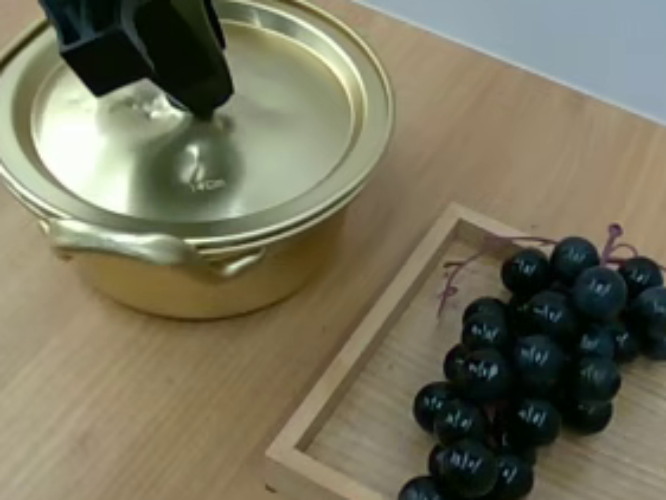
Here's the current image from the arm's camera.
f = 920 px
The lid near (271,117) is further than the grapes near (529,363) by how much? 6.3 centimetres.
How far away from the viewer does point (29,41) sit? 42.5 centimetres.
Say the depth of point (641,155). 50.1 centimetres.
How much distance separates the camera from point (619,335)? 36.6 centimetres.
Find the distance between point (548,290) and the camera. 37.7 centimetres.
